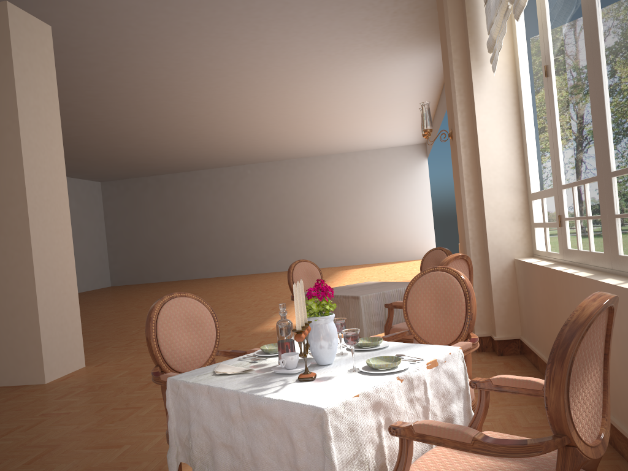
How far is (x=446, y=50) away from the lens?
481cm

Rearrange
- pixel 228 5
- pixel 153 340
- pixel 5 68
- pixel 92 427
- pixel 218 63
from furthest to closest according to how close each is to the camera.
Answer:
1. pixel 218 63
2. pixel 228 5
3. pixel 5 68
4. pixel 92 427
5. pixel 153 340

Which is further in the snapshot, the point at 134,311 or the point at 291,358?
the point at 134,311

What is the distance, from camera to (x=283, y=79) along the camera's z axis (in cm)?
975

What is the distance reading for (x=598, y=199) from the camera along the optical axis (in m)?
2.91

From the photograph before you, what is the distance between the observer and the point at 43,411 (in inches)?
165

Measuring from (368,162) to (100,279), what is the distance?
10717mm

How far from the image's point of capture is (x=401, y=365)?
5.90ft

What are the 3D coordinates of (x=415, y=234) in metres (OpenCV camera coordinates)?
(3.54, -0.26, 18.95)

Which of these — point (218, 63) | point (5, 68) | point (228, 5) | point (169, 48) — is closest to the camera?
point (5, 68)

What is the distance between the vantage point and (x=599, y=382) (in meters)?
1.47

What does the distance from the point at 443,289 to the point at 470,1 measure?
2.97 meters

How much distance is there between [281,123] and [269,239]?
700 cm

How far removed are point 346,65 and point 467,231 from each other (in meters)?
5.46

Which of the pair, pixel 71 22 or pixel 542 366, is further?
pixel 71 22

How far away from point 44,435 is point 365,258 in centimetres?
1608

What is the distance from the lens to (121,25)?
6.80 meters

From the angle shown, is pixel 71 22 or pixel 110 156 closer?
pixel 71 22

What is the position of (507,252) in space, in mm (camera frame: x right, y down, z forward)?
(1599, 85, 4493)

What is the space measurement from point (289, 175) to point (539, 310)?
16.3 metres

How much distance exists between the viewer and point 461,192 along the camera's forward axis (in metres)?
4.74

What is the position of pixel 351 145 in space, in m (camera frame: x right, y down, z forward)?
(1.21, -3.16, 17.70)

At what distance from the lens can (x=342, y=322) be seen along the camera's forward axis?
2039mm
